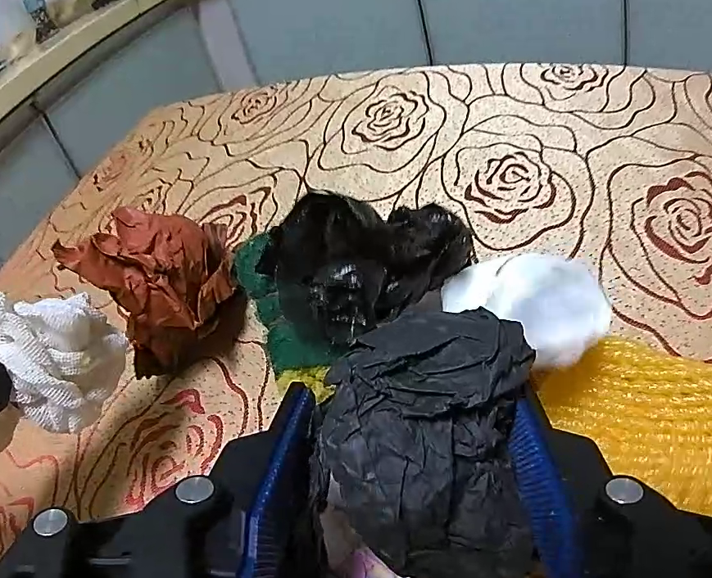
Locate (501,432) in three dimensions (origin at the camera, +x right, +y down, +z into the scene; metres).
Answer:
(0.031, 0.031, 0.103)

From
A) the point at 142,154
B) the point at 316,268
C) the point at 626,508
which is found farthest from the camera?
the point at 142,154

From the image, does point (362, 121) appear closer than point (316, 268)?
No

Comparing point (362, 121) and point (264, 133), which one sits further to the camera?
point (264, 133)

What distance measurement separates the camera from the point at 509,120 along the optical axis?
302 millimetres

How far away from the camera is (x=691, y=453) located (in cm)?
11.7

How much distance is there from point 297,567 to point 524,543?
0.169 ft

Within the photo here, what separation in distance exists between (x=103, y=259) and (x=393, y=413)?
0.132 metres

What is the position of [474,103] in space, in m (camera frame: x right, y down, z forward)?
(0.081, -0.129, 0.327)

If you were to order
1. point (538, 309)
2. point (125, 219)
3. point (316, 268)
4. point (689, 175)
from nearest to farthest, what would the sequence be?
point (538, 309) → point (316, 268) → point (125, 219) → point (689, 175)

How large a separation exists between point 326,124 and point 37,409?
0.284m

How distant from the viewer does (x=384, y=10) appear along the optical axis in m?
0.800

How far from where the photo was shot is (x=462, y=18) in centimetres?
77.8

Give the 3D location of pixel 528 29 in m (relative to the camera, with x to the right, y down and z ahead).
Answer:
(0.293, -0.454, 0.760)

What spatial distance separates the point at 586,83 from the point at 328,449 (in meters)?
0.320

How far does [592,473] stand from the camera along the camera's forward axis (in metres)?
0.078

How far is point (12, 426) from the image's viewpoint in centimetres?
14.6

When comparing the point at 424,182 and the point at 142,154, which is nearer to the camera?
the point at 424,182

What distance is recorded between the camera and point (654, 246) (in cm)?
19.8

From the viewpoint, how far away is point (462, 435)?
0.331 ft

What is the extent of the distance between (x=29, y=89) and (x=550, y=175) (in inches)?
25.14

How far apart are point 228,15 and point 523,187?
0.860 m

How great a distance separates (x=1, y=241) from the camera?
1.722 ft
